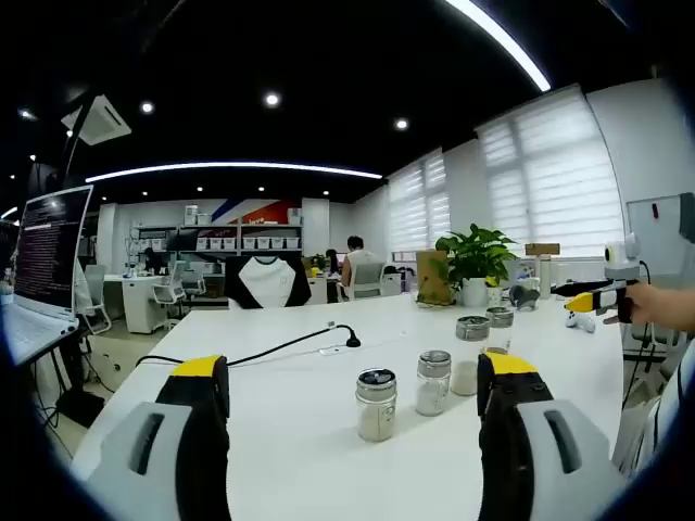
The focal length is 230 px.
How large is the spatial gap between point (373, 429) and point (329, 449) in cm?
5.7

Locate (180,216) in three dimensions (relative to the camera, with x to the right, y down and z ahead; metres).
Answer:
(-4.017, -0.948, 4.079)

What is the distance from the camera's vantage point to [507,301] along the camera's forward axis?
88.9 centimetres

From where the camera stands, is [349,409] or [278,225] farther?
[278,225]

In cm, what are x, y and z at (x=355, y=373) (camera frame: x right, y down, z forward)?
(0.1, 22.1, 39.5)

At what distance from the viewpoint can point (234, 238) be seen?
4500 mm

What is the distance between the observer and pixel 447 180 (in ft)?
9.909

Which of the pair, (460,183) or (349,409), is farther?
(460,183)

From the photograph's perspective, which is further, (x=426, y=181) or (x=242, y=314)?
(x=426, y=181)

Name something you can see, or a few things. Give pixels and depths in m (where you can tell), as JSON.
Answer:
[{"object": "black cable", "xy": [270, 350]}, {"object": "white table", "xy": [282, 433], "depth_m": 0.214}, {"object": "monitor", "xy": [49, 265]}]

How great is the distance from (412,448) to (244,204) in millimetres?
5556

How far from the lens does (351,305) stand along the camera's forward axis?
1.104 meters

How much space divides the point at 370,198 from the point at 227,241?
3405mm

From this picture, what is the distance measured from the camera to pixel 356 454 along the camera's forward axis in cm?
18.4

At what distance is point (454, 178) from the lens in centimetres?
290.0

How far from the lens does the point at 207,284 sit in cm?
396.0

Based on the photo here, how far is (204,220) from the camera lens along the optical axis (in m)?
4.250

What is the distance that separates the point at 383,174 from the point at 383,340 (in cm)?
433.7
